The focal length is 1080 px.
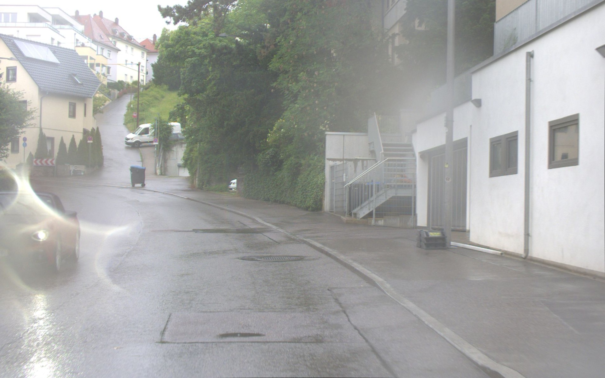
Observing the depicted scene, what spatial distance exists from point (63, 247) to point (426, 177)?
1850 cm

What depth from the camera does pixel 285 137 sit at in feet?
147

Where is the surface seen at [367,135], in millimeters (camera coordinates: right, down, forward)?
(2388, -1739, 38266)

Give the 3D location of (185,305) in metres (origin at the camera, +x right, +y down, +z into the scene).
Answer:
(-1.33, 1.38, 12.44)

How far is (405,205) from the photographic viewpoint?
109ft

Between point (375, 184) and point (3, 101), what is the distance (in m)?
25.5

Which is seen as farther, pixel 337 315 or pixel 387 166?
pixel 387 166

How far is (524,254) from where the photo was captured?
1832 cm

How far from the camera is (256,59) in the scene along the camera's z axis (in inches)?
1994

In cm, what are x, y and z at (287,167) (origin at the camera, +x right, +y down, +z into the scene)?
(-55, -77, 4732)

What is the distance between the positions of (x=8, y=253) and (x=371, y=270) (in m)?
5.41

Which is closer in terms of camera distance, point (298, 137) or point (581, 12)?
point (581, 12)

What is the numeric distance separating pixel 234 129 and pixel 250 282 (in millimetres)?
34720

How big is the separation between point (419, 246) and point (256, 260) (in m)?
3.75

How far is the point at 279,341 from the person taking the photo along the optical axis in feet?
32.9

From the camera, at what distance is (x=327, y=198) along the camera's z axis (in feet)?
127

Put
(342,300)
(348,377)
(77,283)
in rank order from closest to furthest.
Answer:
1. (348,377)
2. (342,300)
3. (77,283)

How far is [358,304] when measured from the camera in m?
12.7

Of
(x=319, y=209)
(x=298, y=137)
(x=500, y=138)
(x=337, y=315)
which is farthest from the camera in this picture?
(x=298, y=137)

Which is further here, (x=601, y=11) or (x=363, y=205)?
(x=363, y=205)

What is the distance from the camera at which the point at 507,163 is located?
785 inches

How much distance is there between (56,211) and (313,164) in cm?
2357

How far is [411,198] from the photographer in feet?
116
